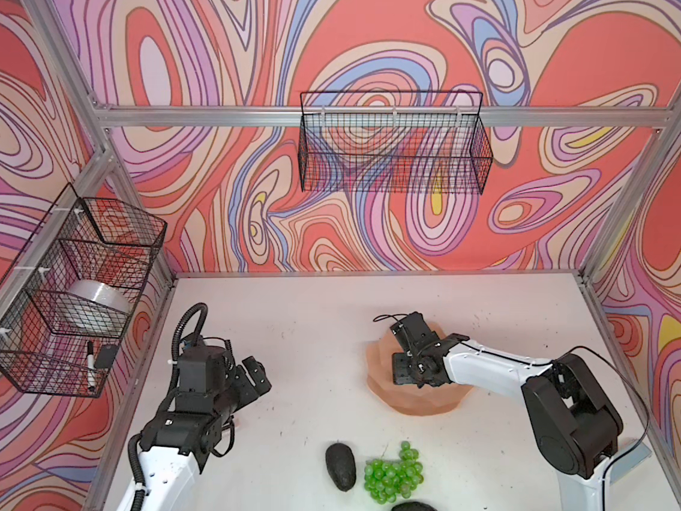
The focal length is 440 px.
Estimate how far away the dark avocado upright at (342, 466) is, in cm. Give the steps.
Physical size ≈ 9.6 cm
Endpoints: (335, 441), (348, 492)
Apparent size = √((348 - 335)² + (492 - 441)²) = 53 px
Distance = focal length × physical size / apparent size = 440 × 9.6 / 53 = 79.7 cm
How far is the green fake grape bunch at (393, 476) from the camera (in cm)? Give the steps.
Physical size ≈ 11.4 cm
Endpoints: (367, 491), (419, 462)
Apparent size = √((419 - 367)² + (491 - 462)²) = 60 px
Distance = focal length × physical size / apparent size = 440 × 11.4 / 60 = 83.6 cm
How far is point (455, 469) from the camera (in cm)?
88.7
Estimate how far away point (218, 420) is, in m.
0.591
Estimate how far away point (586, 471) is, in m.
0.546
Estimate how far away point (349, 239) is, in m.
1.195
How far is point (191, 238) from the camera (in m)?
1.178
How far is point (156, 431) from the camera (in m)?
0.545
